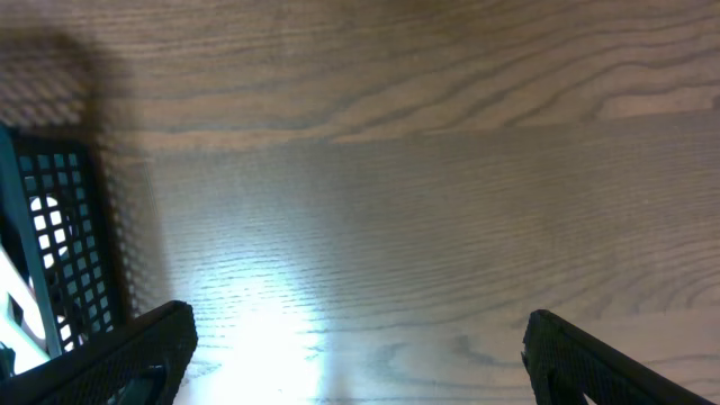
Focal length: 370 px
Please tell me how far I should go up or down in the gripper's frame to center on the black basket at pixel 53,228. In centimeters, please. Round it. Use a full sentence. The TCP, moving up or down in the gripper's frame to center on the black basket at pixel 53,228, needs to go 4 centimeters down.
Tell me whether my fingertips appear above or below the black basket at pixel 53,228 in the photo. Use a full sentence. In the photo, the fingertips are below the black basket at pixel 53,228.
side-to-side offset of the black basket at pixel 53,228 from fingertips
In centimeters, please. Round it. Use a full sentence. In the left-right direction, the black basket at pixel 53,228 is displaced from the claw by 20 centimeters to the left.
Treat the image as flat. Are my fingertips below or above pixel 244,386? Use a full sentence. In the image, the fingertips are above pixel 244,386.
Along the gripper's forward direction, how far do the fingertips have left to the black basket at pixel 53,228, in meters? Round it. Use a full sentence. For the fingertips to be even with the black basket at pixel 53,228, the arm must advance 0.13 meters.
